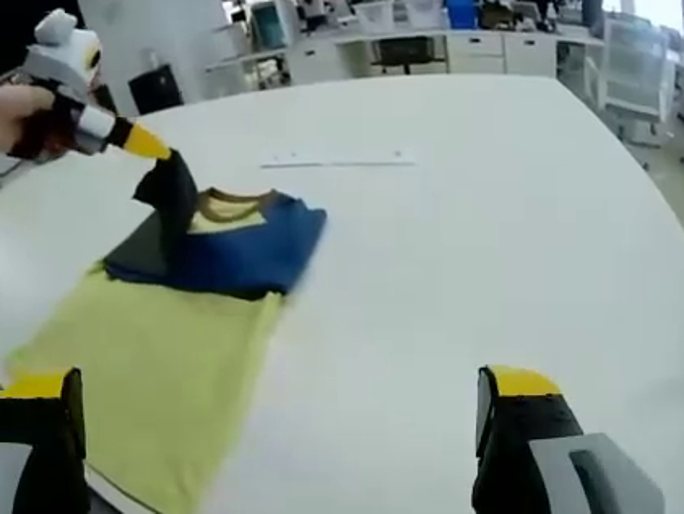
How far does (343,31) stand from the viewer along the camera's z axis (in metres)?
2.325

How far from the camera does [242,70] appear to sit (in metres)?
2.948

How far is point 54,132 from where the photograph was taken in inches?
9.01

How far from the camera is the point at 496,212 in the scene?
410mm

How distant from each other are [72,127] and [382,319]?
343mm

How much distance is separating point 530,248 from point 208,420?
0.369 metres

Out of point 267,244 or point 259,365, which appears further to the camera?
point 267,244

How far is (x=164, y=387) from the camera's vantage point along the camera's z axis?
28.2 cm

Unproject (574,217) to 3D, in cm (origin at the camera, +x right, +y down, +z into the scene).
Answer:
(30.7, -4.1, 37.3)

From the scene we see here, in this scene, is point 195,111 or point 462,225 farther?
point 195,111

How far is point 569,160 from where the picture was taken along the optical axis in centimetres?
47.3

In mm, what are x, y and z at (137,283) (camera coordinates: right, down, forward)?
(-271, 42, 404)

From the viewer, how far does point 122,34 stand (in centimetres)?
219.0

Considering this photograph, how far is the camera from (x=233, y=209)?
51.2 centimetres

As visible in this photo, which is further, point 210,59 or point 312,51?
point 210,59

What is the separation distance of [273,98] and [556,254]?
957 millimetres

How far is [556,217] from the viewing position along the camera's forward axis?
1.250ft

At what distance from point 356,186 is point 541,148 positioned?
344 mm

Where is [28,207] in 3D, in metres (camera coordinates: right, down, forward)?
(-0.984, -0.134, 0.750)

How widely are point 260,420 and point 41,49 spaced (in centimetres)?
39.4

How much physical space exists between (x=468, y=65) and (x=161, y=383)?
7.810 feet

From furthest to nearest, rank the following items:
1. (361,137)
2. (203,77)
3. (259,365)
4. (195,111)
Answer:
(203,77) → (195,111) → (361,137) → (259,365)

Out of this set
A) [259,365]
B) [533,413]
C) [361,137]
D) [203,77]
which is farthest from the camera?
[203,77]
